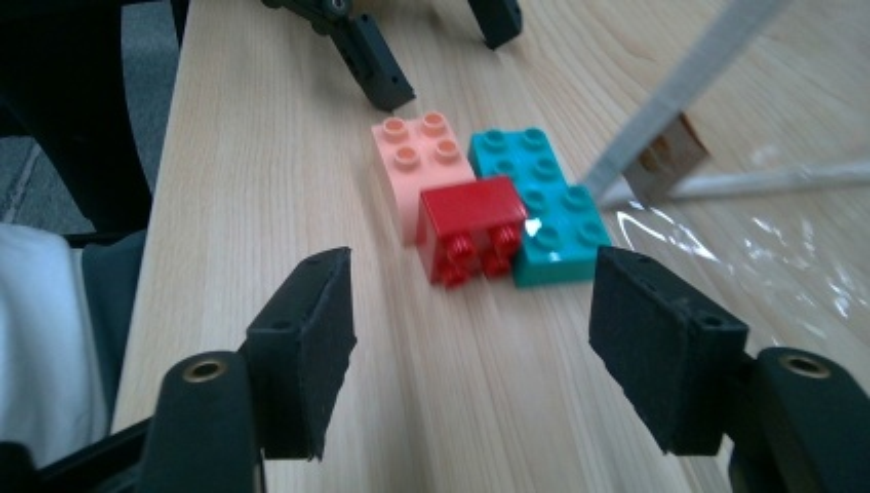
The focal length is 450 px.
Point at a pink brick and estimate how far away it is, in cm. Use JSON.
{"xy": [423, 161], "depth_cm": 16.9}
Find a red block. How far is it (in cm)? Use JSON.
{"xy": [472, 212], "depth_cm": 14.0}
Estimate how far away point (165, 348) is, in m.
0.140
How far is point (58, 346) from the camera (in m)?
0.188
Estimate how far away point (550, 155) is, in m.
0.177
